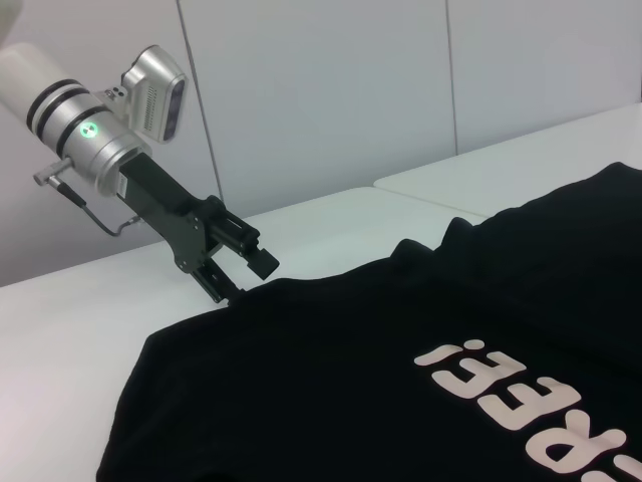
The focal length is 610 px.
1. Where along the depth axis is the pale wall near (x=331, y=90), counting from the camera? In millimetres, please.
906 mm
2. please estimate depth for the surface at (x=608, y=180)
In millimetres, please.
706 mm
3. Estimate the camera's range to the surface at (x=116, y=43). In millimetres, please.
772 mm
